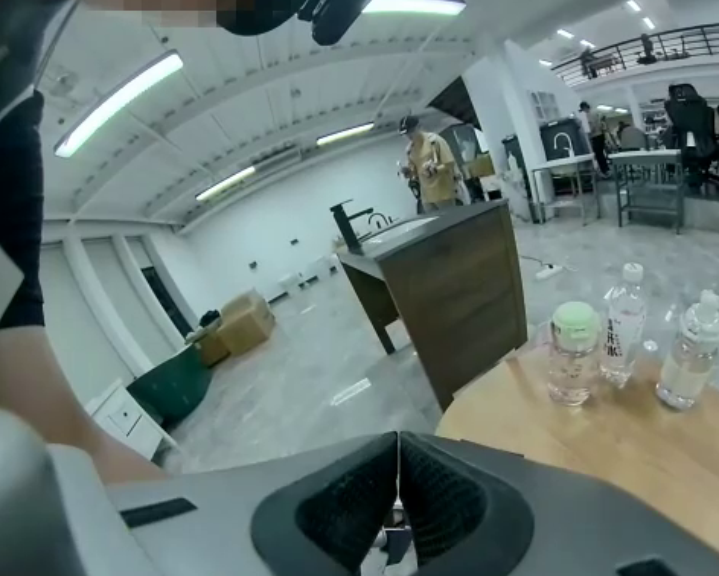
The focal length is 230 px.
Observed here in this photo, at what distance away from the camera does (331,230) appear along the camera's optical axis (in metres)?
5.164

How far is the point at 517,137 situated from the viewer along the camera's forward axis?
2.625 m

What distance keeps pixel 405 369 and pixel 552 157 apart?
3280mm

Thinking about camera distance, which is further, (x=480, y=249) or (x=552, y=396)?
(x=480, y=249)

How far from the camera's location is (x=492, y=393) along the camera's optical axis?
0.383m

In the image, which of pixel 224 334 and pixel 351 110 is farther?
pixel 351 110

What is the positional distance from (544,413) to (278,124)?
459.3cm

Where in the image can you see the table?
(646, 442)

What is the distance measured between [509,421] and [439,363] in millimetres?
362

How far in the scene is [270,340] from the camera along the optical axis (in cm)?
301.7

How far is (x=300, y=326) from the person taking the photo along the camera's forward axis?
2920 mm

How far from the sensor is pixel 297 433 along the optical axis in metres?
1.184

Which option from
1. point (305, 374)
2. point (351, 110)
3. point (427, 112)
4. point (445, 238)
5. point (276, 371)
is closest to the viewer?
point (445, 238)

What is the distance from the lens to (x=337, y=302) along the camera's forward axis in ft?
10.403

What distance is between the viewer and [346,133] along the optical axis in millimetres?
4147

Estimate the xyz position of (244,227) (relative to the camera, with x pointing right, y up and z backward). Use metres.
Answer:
(-2.507, 1.335, -4.931)

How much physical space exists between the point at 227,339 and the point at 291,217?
9.760 feet

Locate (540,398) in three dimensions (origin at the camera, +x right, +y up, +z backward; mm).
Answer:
(330, -199, -312)
